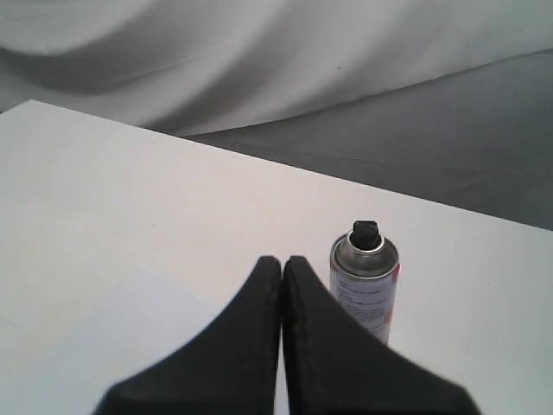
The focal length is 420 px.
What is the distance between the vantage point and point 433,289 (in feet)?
1.73

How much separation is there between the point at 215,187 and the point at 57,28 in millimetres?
725

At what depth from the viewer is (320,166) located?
44.70 inches

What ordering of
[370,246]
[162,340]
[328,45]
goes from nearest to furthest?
1. [370,246]
2. [162,340]
3. [328,45]

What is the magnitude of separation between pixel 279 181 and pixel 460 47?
1.437ft

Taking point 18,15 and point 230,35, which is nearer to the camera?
point 230,35

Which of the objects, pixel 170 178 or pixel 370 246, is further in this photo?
pixel 170 178

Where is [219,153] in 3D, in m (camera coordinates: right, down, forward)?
(-0.111, -0.072, 0.836)

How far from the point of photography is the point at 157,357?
0.47 meters

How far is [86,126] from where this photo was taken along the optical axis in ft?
3.17

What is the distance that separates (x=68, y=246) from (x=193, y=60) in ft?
1.93

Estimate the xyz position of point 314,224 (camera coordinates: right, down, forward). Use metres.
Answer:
(0.058, 0.052, 0.642)

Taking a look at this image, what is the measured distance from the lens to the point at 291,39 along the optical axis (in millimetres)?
939

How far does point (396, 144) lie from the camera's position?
100.8cm

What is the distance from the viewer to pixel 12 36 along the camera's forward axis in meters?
1.17

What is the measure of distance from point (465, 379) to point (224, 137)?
0.90m

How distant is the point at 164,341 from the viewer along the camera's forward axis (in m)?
0.49
